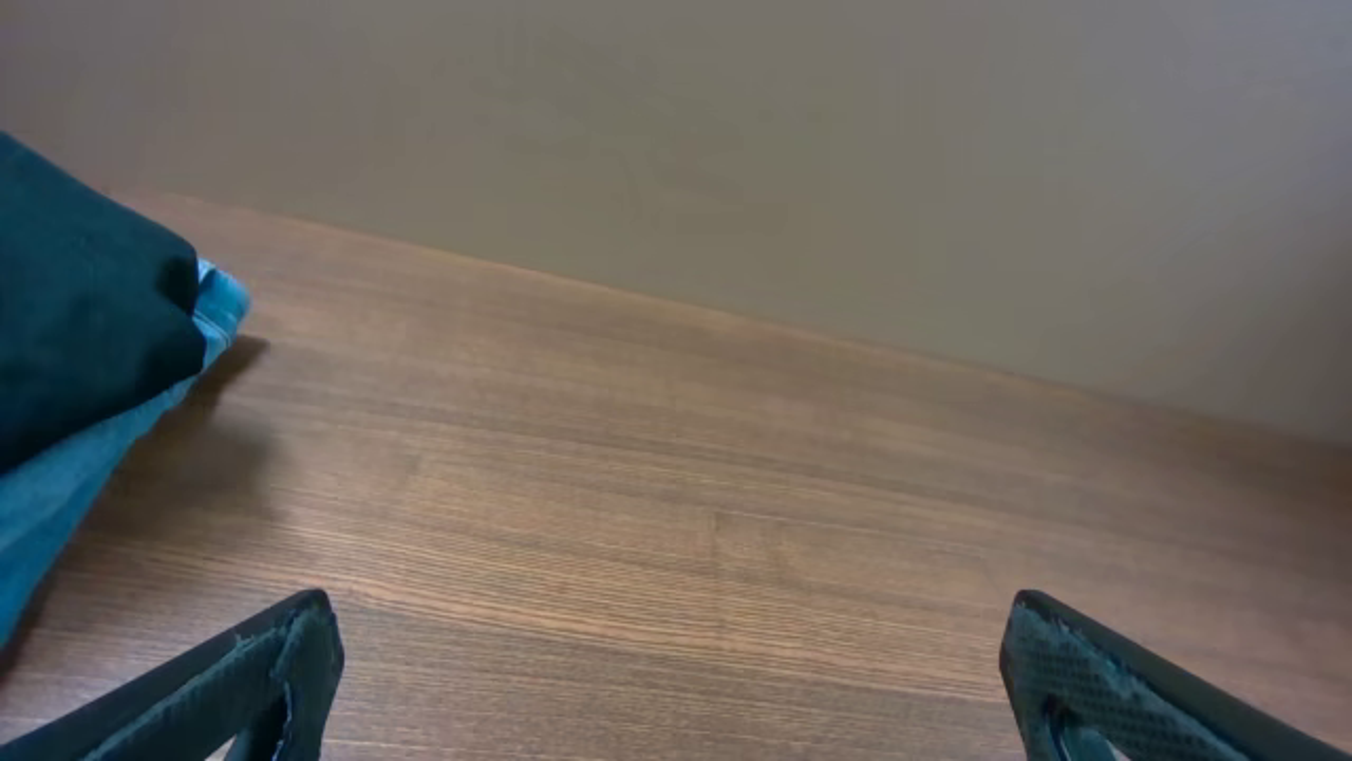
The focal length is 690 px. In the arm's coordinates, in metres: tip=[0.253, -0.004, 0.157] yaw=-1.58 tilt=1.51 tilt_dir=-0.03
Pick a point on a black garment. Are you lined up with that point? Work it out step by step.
Black garment: at (77, 318)
Where the gripper would land if lowered vertically: below the image
Gap right in the image ≈ -0.193 m
Gap up in the image ≈ 0.147 m
Image right, in the arm's axes = (cos(yaw), sin(yaw)) = (cos(-1.58), sin(-1.58)) = (-0.009, -1.000)
Image up, in the arm's axes = (-sin(yaw), cos(yaw)) = (1.000, -0.009)
Move = gap right × image right + gap up × image up = -0.193 × (-0.009, -1.000) + 0.147 × (1.000, -0.009) = (0.149, 0.192) m
New position = tip + move = (0.253, -0.004) + (0.149, 0.192) = (0.402, 0.188) m
Distance to move = √(0.149² + 0.192²) = 0.243 m
Lined up (within 0.02 m)? 0.243 ≥ 0.02, so no
